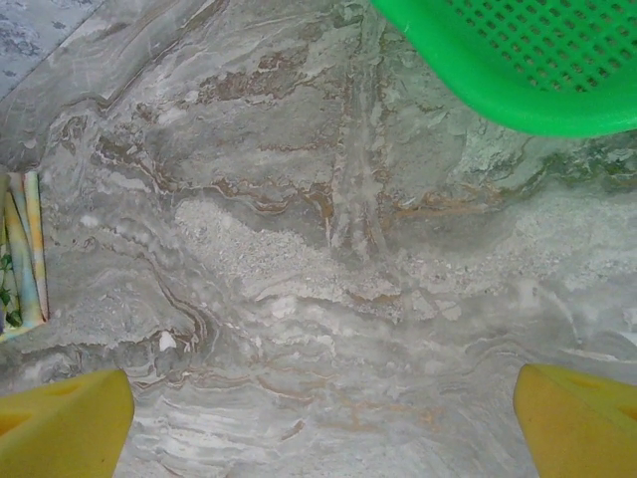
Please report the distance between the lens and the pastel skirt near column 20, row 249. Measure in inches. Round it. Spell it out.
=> Eighteen inches
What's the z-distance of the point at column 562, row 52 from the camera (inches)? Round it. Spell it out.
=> Nine inches
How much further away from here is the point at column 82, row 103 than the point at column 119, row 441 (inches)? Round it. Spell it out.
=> Fifteen inches
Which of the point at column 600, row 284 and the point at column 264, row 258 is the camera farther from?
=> The point at column 264, row 258
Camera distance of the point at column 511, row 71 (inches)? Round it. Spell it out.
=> Nine inches
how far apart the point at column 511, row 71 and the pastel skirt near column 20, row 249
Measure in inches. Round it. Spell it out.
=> Twenty-one inches
